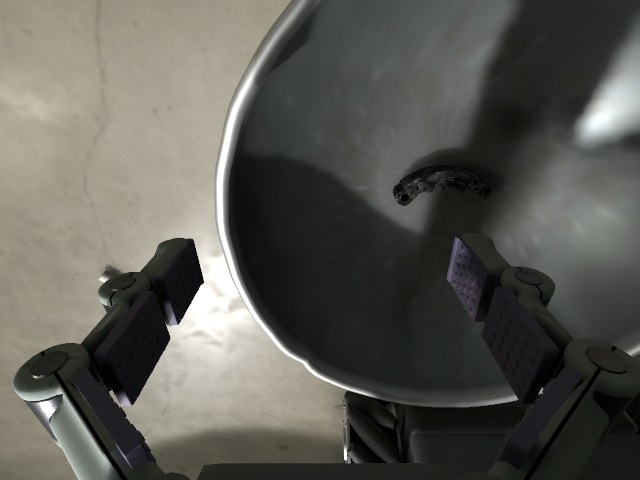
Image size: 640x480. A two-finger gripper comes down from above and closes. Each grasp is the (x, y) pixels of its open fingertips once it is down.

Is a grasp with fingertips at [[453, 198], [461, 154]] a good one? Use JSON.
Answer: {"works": true}

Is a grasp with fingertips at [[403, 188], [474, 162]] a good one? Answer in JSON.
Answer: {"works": false, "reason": "finger_hits_object"}

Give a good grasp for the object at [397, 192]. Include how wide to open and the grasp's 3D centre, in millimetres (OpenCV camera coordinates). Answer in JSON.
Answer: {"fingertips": [[437, 195], [441, 153]], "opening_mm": 41, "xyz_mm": [110, -60, 301]}

